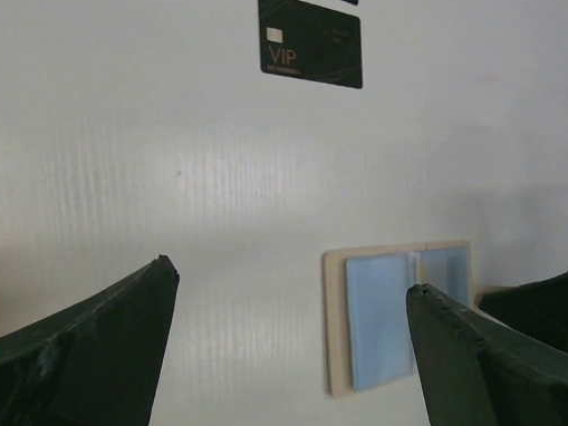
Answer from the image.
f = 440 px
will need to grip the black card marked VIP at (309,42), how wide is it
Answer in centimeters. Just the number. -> 5
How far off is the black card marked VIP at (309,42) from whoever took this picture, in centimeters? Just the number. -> 30
